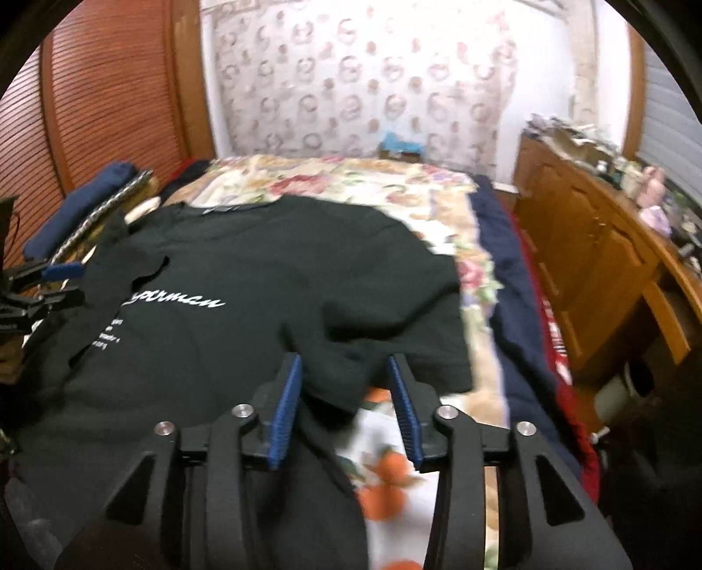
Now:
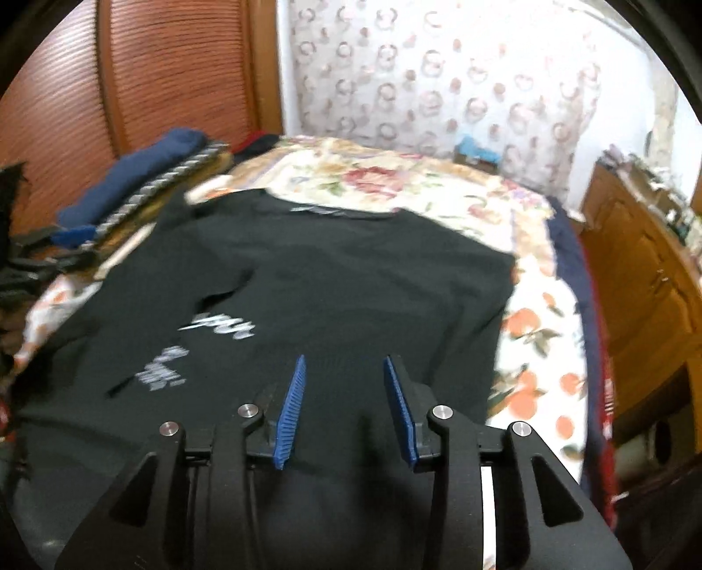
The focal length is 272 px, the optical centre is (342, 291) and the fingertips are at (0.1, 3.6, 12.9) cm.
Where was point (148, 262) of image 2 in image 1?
[96, 270]
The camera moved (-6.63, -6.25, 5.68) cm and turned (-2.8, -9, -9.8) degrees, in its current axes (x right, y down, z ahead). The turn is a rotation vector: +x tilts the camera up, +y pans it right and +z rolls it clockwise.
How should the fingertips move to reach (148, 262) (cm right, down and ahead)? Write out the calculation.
Match in image 1: (96, 270)
Lens distortion: too large to triangulate
Estimated depth ~ 23.8 cm
Right of the camera ~ -21.0 cm
Down from the camera ~ -3.1 cm
From the fingertips = (right, down, depth) - fingertips = (-21.0, -3.1, 23.8) - (0.1, 3.6, 12.9) = (-21.1, -6.7, 10.9) cm
Is that point where the fingertips would close? no
